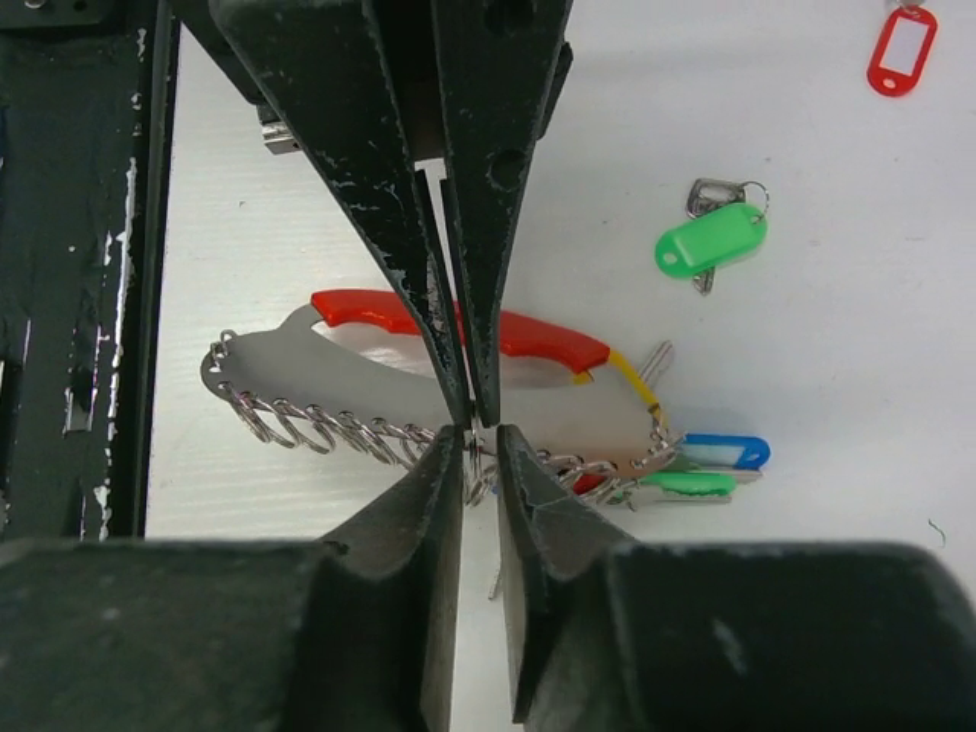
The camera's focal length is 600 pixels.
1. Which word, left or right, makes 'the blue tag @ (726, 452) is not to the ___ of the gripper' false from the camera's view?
right
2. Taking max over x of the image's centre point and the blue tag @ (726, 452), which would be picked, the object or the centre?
the object
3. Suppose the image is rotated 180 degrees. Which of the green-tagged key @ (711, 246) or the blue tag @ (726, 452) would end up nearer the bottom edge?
the green-tagged key
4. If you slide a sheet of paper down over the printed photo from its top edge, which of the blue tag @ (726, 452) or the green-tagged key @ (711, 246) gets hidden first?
the green-tagged key
